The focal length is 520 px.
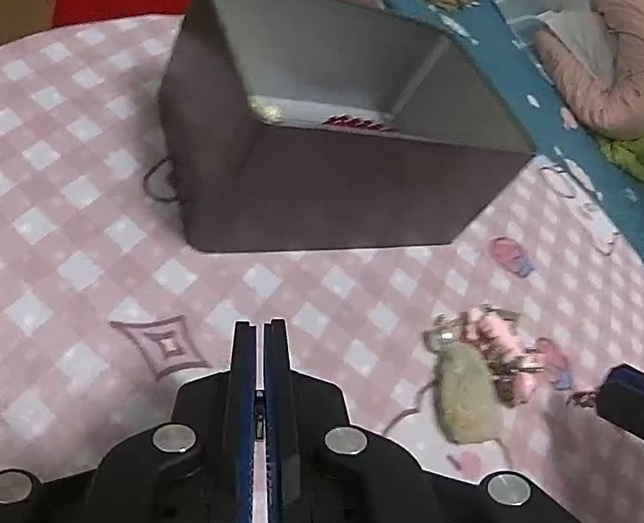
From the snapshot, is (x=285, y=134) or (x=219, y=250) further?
(x=219, y=250)

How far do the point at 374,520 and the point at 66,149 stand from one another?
18.5 cm

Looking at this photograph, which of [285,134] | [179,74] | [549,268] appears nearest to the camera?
[285,134]

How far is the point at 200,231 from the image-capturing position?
0.189 meters

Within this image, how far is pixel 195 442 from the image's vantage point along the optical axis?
7.9cm

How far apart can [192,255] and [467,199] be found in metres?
0.124

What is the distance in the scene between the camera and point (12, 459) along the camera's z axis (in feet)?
0.409

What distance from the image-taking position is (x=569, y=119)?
52.70 inches

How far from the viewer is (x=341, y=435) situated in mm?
84

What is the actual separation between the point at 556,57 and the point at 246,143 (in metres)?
1.583

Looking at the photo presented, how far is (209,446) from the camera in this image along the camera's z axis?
3.30 inches

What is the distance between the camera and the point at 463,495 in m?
0.076

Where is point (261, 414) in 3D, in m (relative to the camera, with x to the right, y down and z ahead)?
(-0.011, 0.030, 0.099)

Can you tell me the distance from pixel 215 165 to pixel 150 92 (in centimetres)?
9.1

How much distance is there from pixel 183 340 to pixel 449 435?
0.113 m

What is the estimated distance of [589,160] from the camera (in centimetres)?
124.6

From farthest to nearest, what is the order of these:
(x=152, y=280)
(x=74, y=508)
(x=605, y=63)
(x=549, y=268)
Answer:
(x=605, y=63), (x=549, y=268), (x=152, y=280), (x=74, y=508)

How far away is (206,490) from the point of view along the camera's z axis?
0.075m

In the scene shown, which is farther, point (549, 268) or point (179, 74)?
point (549, 268)

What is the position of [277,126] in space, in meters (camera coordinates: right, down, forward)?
(-0.013, -0.040, 0.150)

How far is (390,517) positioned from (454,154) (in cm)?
15.5

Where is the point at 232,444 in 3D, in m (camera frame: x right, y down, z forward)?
(-0.014, 0.031, 0.084)

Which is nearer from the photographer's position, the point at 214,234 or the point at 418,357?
the point at 214,234
